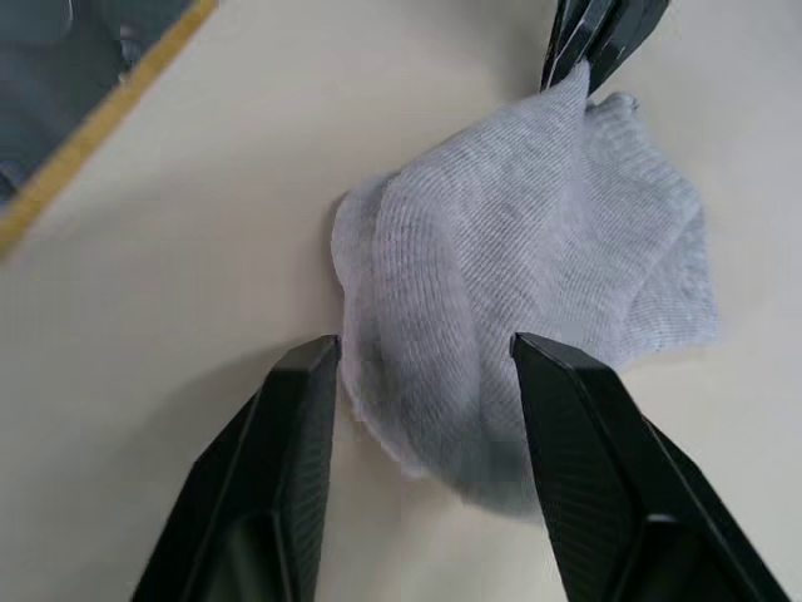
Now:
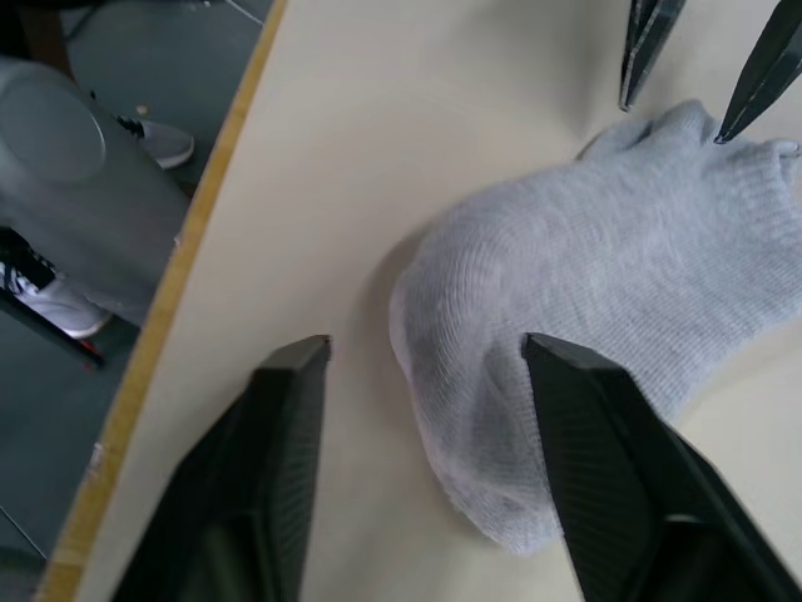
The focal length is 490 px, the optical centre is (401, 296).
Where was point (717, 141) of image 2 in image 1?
moved
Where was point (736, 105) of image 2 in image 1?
moved
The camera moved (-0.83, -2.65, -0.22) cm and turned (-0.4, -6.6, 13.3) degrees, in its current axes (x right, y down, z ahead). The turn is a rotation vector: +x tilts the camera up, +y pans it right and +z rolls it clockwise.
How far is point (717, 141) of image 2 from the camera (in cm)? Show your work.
In image 1: it moved, so can't triangulate
Depth ≈ 16.3 cm
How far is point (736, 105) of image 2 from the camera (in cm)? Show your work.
In image 1: it moved, so can't triangulate
Depth ≈ 15.1 cm
